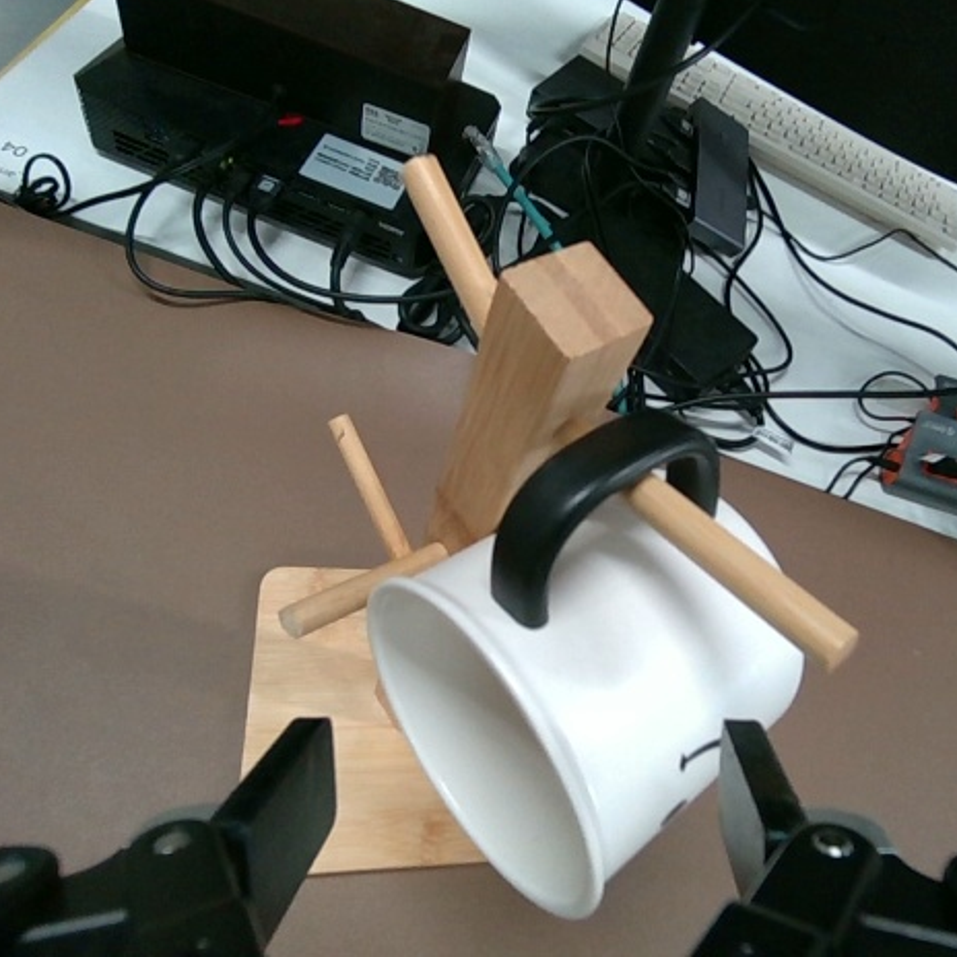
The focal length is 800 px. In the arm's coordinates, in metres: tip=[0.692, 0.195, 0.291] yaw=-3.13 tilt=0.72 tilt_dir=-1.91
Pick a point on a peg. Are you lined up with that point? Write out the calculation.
Peg: at (737, 564)
Going straight down, the gripper lands at: (394, 900)
Offset right in the image ≈ 0.034 m
Offset up in the image ≈ 0.036 m
Image right, in the arm's axes = (cos(yaw), sin(yaw)) = (cos(-3.13), sin(-3.13)) = (-1.000, -0.012)
Image up, in the arm's axes = (-sin(yaw), cos(yaw)) = (0.012, -1.000)
Move = offset right · image right + offset up · image up = 0.034 · (-1.000, -0.012) + 0.036 · (0.012, -1.000) = (-0.034, -0.036) m
Target = tip + move = (0.692, 0.195) + (-0.034, -0.036) = (0.658, 0.159) m
Length of the move = √((-0.034)² + (-0.036)²) = 0.050 m
Lined up (within 0.02 m)? 0.050 ≥ 0.02, so no
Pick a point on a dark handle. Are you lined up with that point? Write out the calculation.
Dark handle: at (588, 493)
Going straight down, the gripper lands at: (394, 900)
Offset right in the image ≈ 0.005 m
Offset up in the image ≈ 0.050 m
Image right, in the arm's axes = (cos(yaw), sin(yaw)) = (cos(-3.13), sin(-3.13)) = (-1.000, -0.012)
Image up, in the arm's axes = (-sin(yaw), cos(yaw)) = (0.012, -1.000)
Move = offset right · image right + offset up · image up = 0.005 · (-1.000, -0.012) + 0.050 · (0.012, -1.000) = (-0.004, -0.050) m
Target = tip + move = (0.692, 0.195) + (-0.004, -0.050) = (0.688, 0.145) m
Length of the move = √((-0.004)² + (-0.050)²) = 0.050 m
Lined up (within 0.02 m)? 0.050 ≥ 0.02, so no
